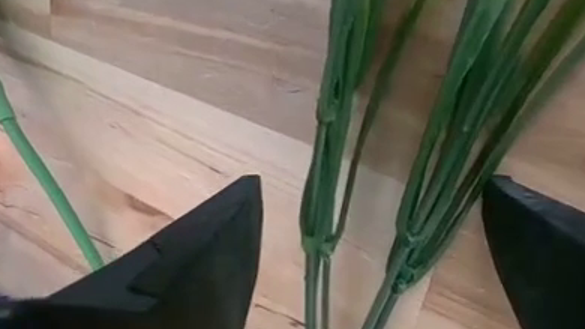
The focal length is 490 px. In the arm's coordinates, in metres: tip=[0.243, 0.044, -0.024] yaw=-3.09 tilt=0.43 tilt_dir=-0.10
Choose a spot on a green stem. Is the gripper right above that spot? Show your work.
Green stem: pixel (29, 153)
Where the gripper would land: (383, 193)
Gap right in the picture ≈ -0.101 m
Gap up in the picture ≈ -0.003 m
Picture right, in the arm's axes = (cos(yaw), sin(yaw)) = (cos(-3.09), sin(-3.09)) = (-0.999, -0.052)
Picture up, in the arm's axes = (-sin(yaw), cos(yaw)) = (0.052, -0.999)
Move = gap right × picture right + gap up × picture up = -0.101 × (-0.999, -0.052) + (-0.003) × (0.052, -0.999) = (0.101, 0.008) m
Goal = tip + move = (0.243, 0.044) + (0.101, 0.008) = (0.344, 0.052) m
Length of the move = √(0.101² + 0.008²) = 0.101 m
Lined up (within 0.02 m)? 0.101 ≥ 0.02, so no
